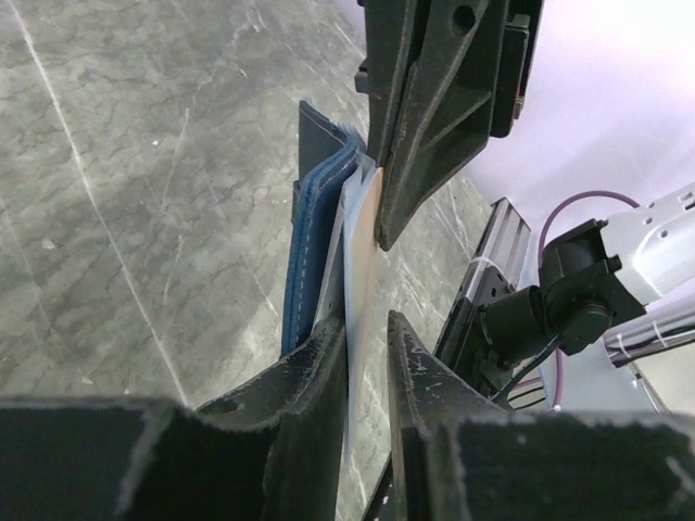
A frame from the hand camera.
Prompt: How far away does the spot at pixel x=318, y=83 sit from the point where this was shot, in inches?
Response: 18.6 inches

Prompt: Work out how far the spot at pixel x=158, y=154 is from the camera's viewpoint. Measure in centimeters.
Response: 30.1 centimeters

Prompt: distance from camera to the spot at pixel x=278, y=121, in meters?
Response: 0.400 meters

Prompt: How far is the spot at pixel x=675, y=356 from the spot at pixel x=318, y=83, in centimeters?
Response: 82.7 centimeters

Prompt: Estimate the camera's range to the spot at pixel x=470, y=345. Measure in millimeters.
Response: 422 millimeters

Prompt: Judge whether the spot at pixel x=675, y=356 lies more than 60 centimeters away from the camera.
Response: yes

